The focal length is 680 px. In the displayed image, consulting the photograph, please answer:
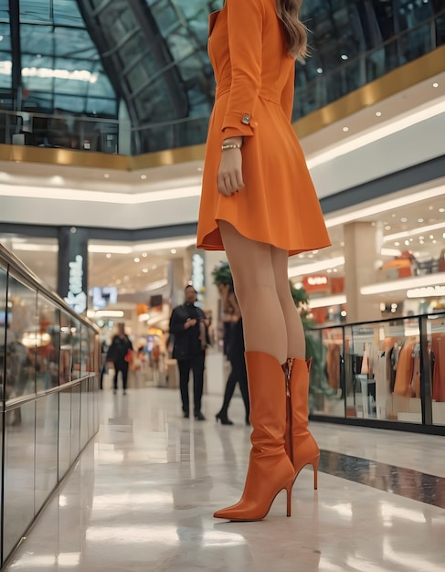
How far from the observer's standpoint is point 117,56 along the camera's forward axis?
1458 centimetres

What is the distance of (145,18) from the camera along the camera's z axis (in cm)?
1373

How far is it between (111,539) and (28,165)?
12179mm

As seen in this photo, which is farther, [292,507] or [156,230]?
[156,230]

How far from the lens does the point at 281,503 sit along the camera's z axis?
209cm

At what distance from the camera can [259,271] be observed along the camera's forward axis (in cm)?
197

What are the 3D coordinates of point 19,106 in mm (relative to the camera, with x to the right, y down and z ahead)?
(-3892, -3445, 12984)

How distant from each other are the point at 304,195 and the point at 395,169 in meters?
8.16

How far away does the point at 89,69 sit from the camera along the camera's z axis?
1454cm

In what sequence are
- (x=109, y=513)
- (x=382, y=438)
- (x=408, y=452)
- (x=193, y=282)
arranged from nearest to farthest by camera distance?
(x=109, y=513) → (x=408, y=452) → (x=382, y=438) → (x=193, y=282)

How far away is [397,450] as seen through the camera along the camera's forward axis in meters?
3.75

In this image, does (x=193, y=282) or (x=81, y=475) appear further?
(x=193, y=282)

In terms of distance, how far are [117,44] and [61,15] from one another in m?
1.24

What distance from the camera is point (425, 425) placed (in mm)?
4895

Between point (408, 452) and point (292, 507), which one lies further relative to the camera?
point (408, 452)

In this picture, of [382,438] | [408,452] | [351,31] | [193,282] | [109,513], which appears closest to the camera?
[109,513]

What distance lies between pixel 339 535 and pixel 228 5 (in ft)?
4.94

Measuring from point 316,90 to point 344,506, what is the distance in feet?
31.1

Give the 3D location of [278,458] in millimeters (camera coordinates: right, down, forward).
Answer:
(152, 470, 1847)

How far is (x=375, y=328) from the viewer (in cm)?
574

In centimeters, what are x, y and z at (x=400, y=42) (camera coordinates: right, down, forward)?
(240, -328, 912)

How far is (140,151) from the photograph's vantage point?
43.7ft

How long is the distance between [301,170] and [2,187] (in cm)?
1243
